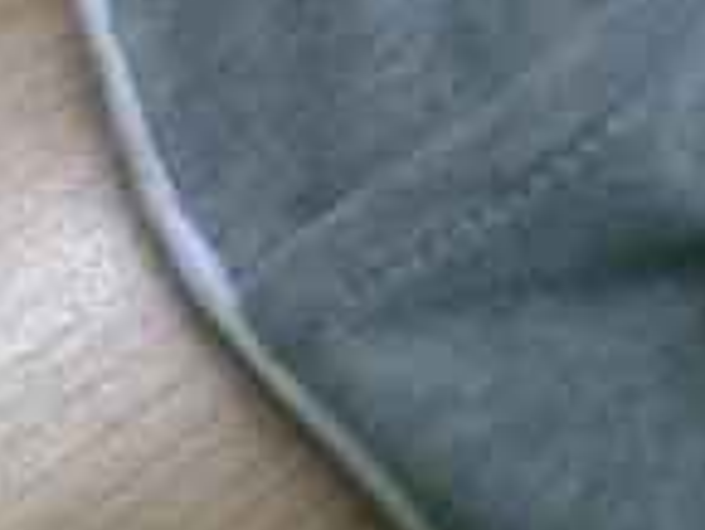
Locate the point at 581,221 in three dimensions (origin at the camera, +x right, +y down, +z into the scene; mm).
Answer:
(17, -4, 87)

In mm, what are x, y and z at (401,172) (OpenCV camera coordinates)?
(4, -7, 86)

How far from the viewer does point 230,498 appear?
94mm

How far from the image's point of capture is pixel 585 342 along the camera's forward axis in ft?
0.294

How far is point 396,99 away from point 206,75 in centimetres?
1.6

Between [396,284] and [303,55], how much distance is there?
2.2 cm

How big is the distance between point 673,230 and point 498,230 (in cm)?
1.4

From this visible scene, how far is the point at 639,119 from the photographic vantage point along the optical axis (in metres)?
0.087

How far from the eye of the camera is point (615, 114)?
0.286ft

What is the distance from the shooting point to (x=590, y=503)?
0.278ft

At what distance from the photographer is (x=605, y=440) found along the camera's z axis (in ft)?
0.285

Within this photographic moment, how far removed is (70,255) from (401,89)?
3.4 cm

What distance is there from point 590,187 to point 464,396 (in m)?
0.019

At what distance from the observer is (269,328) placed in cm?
8.6

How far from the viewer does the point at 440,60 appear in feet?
0.303

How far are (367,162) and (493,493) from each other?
0.028 m

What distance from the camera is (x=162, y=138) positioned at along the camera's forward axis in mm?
90

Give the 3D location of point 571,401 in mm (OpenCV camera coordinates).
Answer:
(16, 10, 87)
